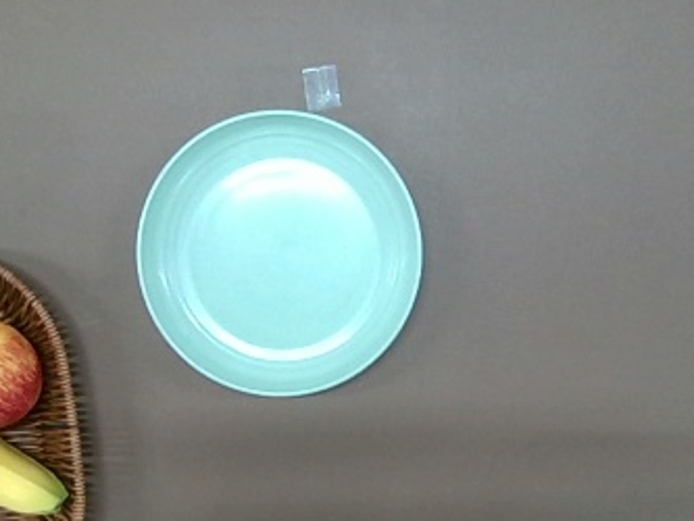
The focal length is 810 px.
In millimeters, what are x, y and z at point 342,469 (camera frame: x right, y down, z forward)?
(-3, 154, 584)

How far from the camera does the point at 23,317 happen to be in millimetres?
562

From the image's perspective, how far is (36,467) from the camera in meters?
0.563

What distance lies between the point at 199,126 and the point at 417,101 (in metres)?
0.156

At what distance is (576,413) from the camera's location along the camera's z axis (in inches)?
22.73

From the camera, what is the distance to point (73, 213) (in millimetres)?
585

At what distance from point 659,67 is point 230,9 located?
30.0 centimetres

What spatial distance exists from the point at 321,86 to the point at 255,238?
11.7 centimetres

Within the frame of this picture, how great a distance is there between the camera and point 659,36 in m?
0.569

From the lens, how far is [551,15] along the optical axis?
1.872 feet

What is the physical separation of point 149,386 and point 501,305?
262mm

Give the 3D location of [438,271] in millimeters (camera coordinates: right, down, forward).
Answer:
(65, 9, 578)

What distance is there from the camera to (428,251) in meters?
0.578

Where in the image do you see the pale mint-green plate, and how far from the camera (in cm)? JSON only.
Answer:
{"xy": [282, 253], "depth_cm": 57.5}

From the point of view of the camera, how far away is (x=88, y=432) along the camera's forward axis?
0.589m
